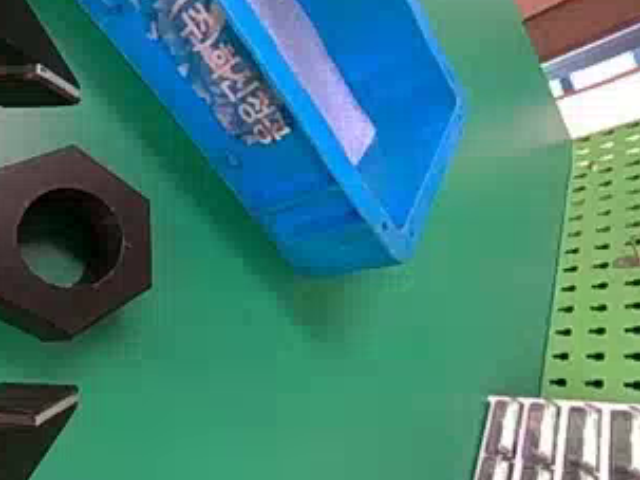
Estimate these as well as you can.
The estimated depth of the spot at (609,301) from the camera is 0.811 m.
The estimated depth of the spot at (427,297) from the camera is 0.558 m.
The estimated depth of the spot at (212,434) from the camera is 0.313 m.
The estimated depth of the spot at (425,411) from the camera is 0.513 m.
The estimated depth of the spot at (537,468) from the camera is 0.518 m.
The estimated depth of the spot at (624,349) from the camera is 0.730 m.
